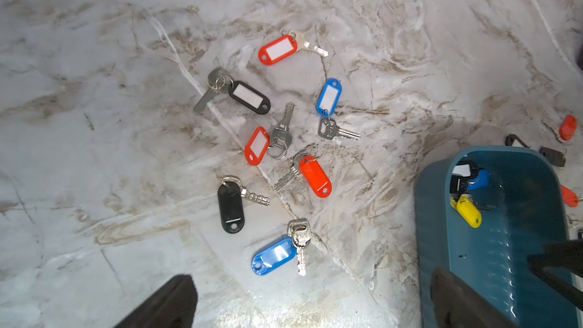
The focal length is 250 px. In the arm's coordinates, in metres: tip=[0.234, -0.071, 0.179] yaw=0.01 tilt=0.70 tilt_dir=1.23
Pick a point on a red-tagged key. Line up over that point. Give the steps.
Red-tagged key: at (257, 144)
Where the gripper would land: (267, 228)
Error right in the picture ≈ -0.014 m
Error up in the picture ≈ 0.078 m
Picture right, in the arm's axes = (cos(yaw), sin(yaw)) = (cos(0.01), sin(0.01)) = (1.000, 0.010)
Picture up, in the arm's axes = (-sin(yaw), cos(yaw)) = (-0.010, 1.000)
Move = error right × picture right + error up × picture up = -0.014 × (1.000, 0.010) + 0.078 × (-0.010, 1.000) = (-0.015, 0.078) m
Goal = tip + move = (0.234, -0.071) + (-0.015, 0.078) = (0.219, 0.007) m
Distance to move = √((-0.015)² + 0.078²) = 0.079 m
Lined up to begin with (within 0.02 m)? 0.079 ≥ 0.02, so no
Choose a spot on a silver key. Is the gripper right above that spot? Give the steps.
Silver key: at (328, 129)
Where the gripper would land: (267, 228)
Error right in the picture ≈ 0.067 m
Error up in the picture ≈ 0.101 m
Picture right, in the arm's axes = (cos(yaw), sin(yaw)) = (cos(0.01), sin(0.01)) = (1.000, 0.010)
Picture up, in the arm's axes = (-sin(yaw), cos(yaw)) = (-0.010, 1.000)
Move = error right × picture right + error up × picture up = 0.067 × (1.000, 0.010) + 0.101 × (-0.010, 1.000) = (0.066, 0.102) m
Goal = tip + move = (0.234, -0.071) + (0.066, 0.102) = (0.300, 0.031) m
Distance to move = √(0.066² + 0.102²) = 0.121 m
Lined up (within 0.02 m)? 0.121 ≥ 0.02, so no
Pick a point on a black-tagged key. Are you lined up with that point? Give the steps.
Black-tagged key: at (228, 192)
Where the gripper would land: (267, 228)
Error right in the picture ≈ -0.041 m
Error up in the picture ≈ 0.033 m
Picture right, in the arm's axes = (cos(yaw), sin(yaw)) = (cos(0.01), sin(0.01)) = (1.000, 0.010)
Picture up, in the arm's axes = (-sin(yaw), cos(yaw)) = (-0.010, 1.000)
Move = error right × picture right + error up × picture up = -0.041 × (1.000, 0.010) + 0.033 × (-0.010, 1.000) = (-0.041, 0.033) m
Goal = tip + move = (0.234, -0.071) + (-0.041, 0.033) = (0.193, -0.038) m
Distance to move = √((-0.041)² + 0.033²) = 0.053 m
Lined up (within 0.02 m)? 0.053 ≥ 0.02, so no
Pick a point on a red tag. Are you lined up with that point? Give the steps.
Red tag: at (275, 51)
Where the gripper would land: (267, 228)
Error right in the picture ≈ 0.002 m
Error up in the picture ≈ 0.183 m
Picture right, in the arm's axes = (cos(yaw), sin(yaw)) = (cos(0.01), sin(0.01)) = (1.000, 0.010)
Picture up, in the arm's axes = (-sin(yaw), cos(yaw)) = (-0.010, 1.000)
Move = error right × picture right + error up × picture up = 0.002 × (1.000, 0.010) + 0.183 × (-0.010, 1.000) = (0.000, 0.183) m
Goal = tip + move = (0.234, -0.071) + (0.000, 0.183) = (0.234, 0.112) m
Distance to move = √(0.000² + 0.183²) = 0.183 m
Lined up (within 0.02 m)? 0.183 ≥ 0.02, so no
